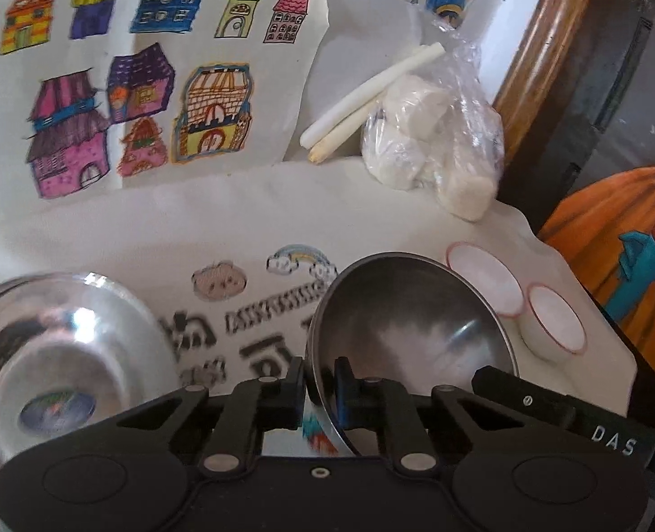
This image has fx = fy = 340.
From the lens, the surface at (471, 215) is about 16.2 inches away.
The surface at (506, 384) has a depth from the camera of 6.1 inches.
From where the picture was taken, the surface at (368, 135) is about 15.4 inches away.
In camera coordinates, the surface at (401, 397) has a depth of 3.5 inches.
The vector from the surface at (401, 397) to the surface at (466, 383) has a length of 4.5 inches.
Looking through the camera, the surface at (513, 63) is about 16.6 inches away.
